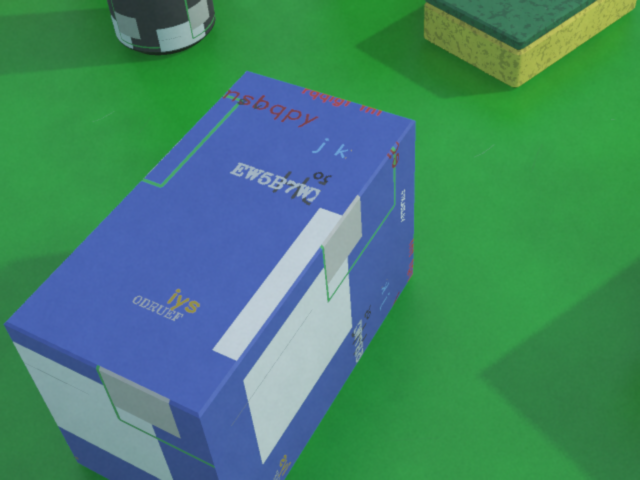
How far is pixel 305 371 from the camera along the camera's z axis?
277mm

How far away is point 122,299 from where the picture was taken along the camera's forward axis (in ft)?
0.813

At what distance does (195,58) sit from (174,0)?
0.107 ft

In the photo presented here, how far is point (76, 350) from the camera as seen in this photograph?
0.777ft

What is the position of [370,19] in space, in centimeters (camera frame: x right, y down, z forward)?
(2.7, -11.6, 47.0)

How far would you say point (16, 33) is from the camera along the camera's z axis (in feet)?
1.586

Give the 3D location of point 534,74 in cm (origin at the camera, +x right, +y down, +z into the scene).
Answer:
(10.2, -7.9, 42.5)

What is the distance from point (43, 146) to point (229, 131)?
0.521 feet

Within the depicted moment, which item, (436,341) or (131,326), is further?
(436,341)

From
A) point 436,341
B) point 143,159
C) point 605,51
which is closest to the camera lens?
point 436,341

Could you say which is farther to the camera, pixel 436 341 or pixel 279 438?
pixel 436 341

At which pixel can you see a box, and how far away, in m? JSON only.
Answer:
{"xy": [228, 289], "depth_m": 0.248}

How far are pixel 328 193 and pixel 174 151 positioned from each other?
5.5 centimetres

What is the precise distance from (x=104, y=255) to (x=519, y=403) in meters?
0.149

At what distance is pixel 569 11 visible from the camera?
1.364 ft

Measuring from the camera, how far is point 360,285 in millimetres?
297

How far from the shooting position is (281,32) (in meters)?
0.468

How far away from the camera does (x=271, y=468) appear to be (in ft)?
0.913
